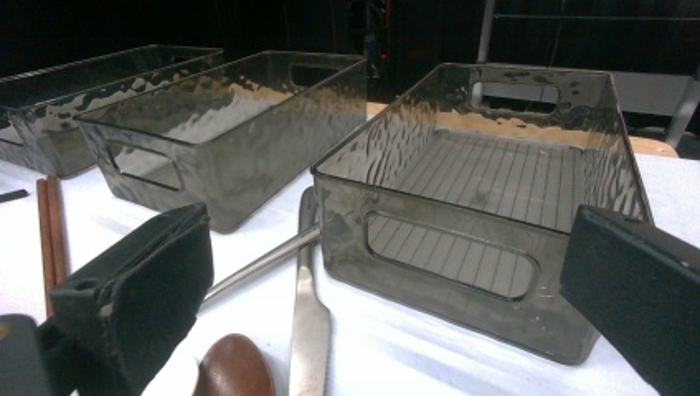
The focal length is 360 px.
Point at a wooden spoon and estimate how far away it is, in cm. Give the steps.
Pixel: (235, 370)
Edges: (200, 364), (266, 364)
Size in the image = 266 − 200 = 66 px
True size ≈ 3.1 cm
Depth = focal length × true size ÷ size in the image = 360 × 3.1 ÷ 66 = 16.9 cm
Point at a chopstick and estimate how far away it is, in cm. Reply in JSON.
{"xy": [47, 185], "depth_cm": 34.1}
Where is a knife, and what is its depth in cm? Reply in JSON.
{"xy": [312, 314], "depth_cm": 20.3}
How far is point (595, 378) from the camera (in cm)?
16.9
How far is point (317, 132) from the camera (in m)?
0.36
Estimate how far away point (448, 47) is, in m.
1.69
